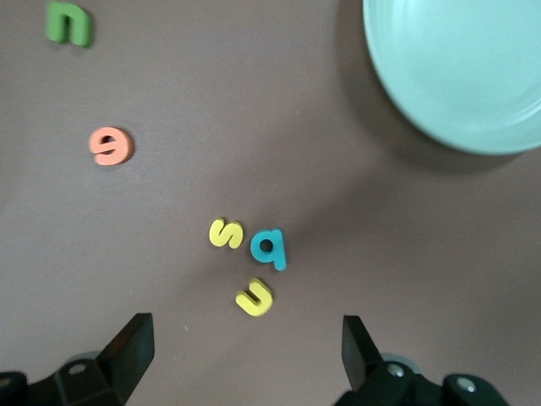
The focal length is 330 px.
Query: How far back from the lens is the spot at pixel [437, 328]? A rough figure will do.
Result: The spot at pixel [437, 328] is at a depth of 28cm.
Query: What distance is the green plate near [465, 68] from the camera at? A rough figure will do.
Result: The camera depth at the green plate near [465, 68] is 24cm.
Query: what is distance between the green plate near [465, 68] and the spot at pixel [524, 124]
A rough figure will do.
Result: The direct distance between the green plate near [465, 68] and the spot at pixel [524, 124] works out to 6cm.
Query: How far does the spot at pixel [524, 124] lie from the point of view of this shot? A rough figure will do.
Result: From the lens, the spot at pixel [524, 124] is about 24cm away.
